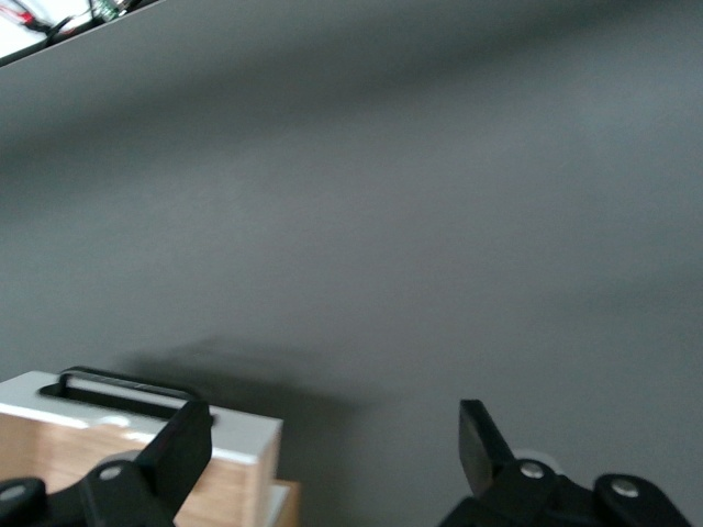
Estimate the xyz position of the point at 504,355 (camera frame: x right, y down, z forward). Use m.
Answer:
(0.194, 0.116, 0.547)

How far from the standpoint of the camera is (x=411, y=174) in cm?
52.3

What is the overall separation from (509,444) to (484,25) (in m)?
0.526

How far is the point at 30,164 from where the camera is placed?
575 mm

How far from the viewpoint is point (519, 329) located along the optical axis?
540 millimetres

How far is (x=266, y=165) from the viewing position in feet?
1.773

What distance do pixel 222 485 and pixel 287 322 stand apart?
0.207 meters

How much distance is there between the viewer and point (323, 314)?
564 millimetres

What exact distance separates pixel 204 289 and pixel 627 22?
60.3cm

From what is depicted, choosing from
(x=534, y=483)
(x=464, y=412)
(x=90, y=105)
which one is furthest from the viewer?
(x=90, y=105)

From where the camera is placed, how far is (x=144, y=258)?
0.579 meters

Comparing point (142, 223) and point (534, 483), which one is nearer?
point (534, 483)

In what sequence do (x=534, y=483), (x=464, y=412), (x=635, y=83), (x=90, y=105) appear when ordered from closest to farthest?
(x=534, y=483) < (x=464, y=412) < (x=635, y=83) < (x=90, y=105)

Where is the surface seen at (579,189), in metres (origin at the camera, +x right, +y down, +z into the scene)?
(0.269, -0.091, 0.505)

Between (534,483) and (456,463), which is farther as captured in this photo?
(456,463)

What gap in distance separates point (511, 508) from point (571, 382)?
528 mm

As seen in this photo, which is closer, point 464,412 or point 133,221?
point 464,412

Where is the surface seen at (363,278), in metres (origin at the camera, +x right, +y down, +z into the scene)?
(0.011, 0.017, 0.551)

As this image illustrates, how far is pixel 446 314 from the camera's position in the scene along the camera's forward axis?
1.793 feet

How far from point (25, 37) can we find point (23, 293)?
1.132ft

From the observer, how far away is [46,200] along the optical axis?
58.1 centimetres

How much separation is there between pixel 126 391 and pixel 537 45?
2.012 ft

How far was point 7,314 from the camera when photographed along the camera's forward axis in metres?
0.616
